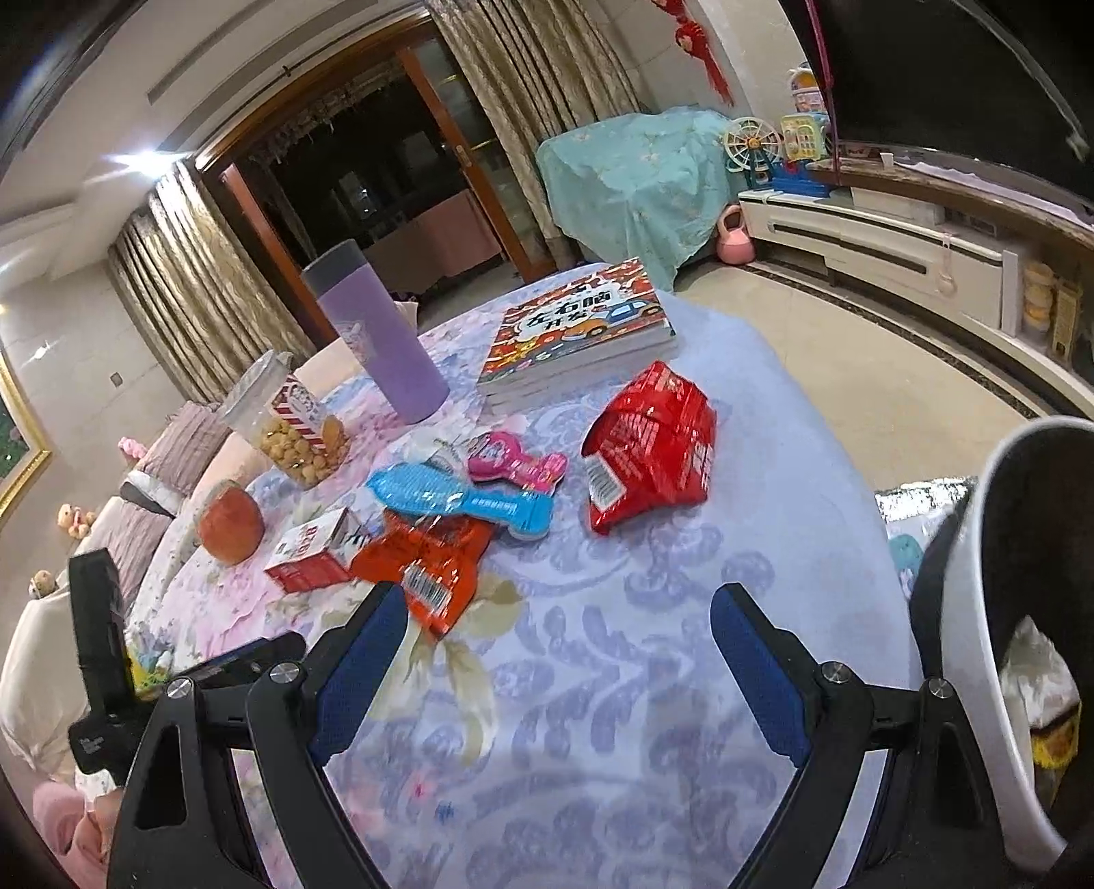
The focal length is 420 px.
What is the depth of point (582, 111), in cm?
181.4
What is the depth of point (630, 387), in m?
0.20
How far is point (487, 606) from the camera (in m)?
0.20
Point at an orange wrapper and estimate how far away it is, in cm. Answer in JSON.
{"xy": [424, 560], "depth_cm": 20.8}
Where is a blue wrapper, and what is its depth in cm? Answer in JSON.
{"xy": [465, 498], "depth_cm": 22.6}
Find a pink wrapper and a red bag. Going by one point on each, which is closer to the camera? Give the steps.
Pink wrapper: pixel (513, 466), depth ≈ 27.3 cm
Red bag: pixel (650, 445), depth ≈ 17.5 cm
Comparison: 17.5 < 27.3
Closer to the camera: red bag
